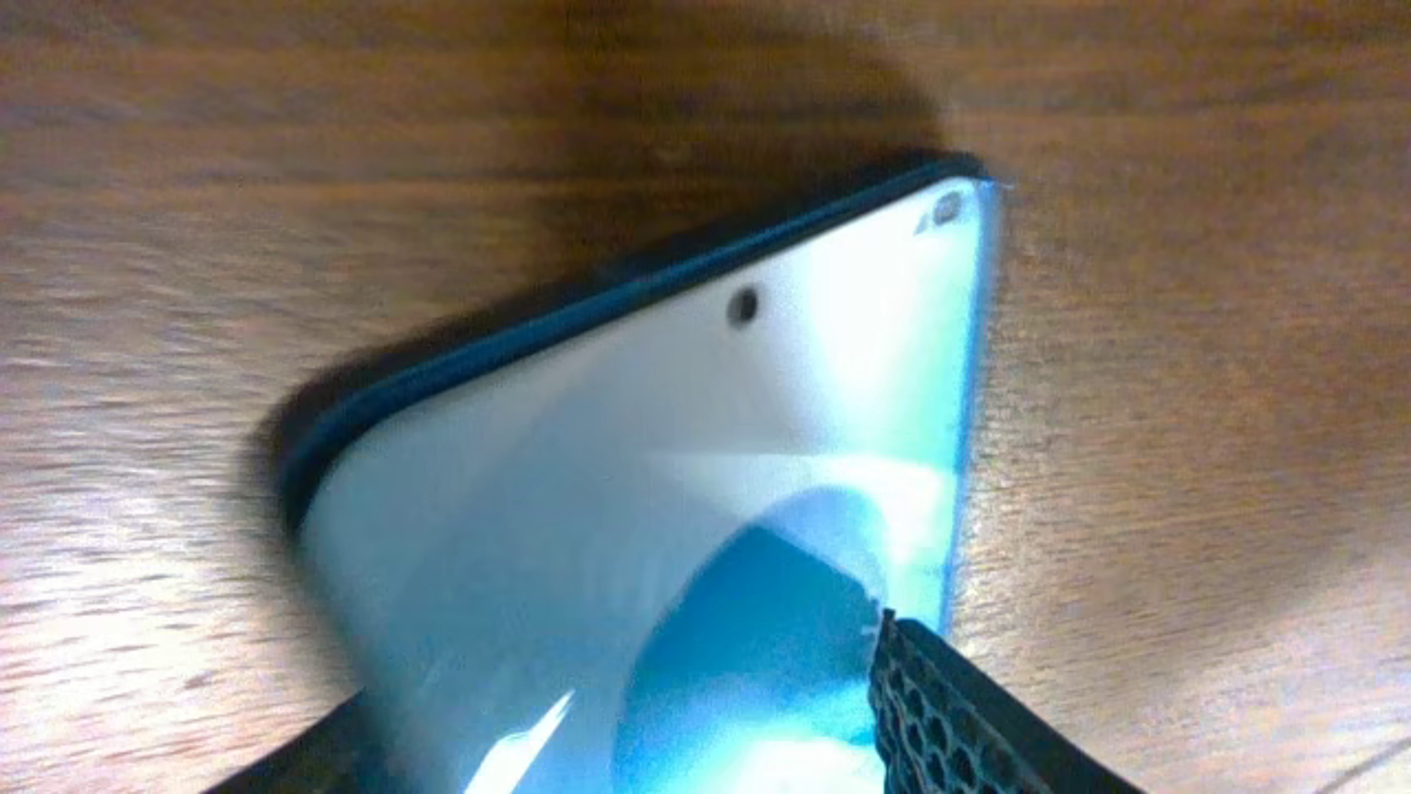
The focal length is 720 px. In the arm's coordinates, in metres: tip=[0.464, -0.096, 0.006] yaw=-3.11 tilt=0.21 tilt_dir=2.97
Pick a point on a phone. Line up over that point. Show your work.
Phone: at (625, 499)
Spot straight below the gripper: (691, 619)
Gap right in the image ≈ -0.008 m
Gap up in the image ≈ 0.021 m
Image right, in the arm's axes = (cos(yaw), sin(yaw)) = (cos(-3.11), sin(-3.11)) = (-1.000, -0.032)
Image up, in the arm's axes = (-sin(yaw), cos(yaw)) = (0.032, -1.000)
Move = gap right · image right + gap up · image up = -0.008 · (-1.000, -0.032) + 0.021 · (0.032, -1.000) = (0.009, -0.021) m
Target = tip + move = (0.464, -0.096) + (0.009, -0.021) = (0.473, -0.117) m
Distance to move = √(0.009² + (-0.021)²) = 0.023 m
Lined up to begin with (within 0.02 m)? 0.023 ≥ 0.02, so no
